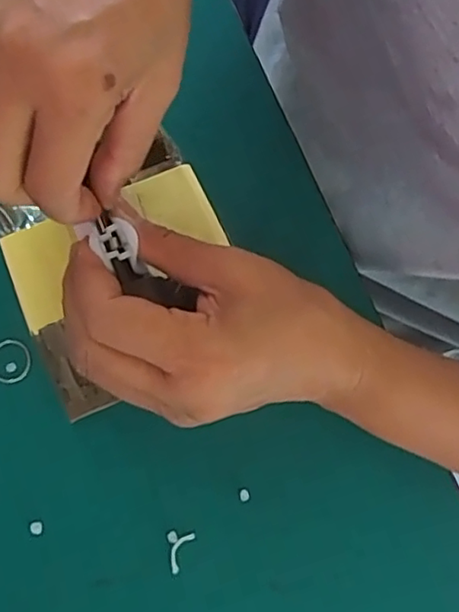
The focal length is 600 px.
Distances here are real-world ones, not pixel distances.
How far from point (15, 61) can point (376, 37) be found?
15.7 centimetres

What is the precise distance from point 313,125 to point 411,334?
15.0cm

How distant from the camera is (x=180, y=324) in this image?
236mm

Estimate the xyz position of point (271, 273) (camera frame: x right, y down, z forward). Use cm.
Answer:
(1.8, -1.6, 27.0)

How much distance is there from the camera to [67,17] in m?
0.18

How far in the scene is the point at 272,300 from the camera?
257 millimetres

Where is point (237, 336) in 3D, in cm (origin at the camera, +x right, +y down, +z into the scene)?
(0.2, 1.0, 24.2)

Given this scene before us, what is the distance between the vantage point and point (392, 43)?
0.782 feet

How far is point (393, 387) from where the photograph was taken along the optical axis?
275mm

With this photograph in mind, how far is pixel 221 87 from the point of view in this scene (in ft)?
1.03

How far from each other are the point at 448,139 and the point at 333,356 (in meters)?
0.10

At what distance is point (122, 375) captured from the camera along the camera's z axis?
246mm

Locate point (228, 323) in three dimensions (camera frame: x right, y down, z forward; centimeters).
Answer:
(-0.1, 0.5, 24.3)

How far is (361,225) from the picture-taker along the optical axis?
33.2 cm

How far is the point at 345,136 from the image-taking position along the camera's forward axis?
33.3 centimetres

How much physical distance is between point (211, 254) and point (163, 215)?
0.181 ft
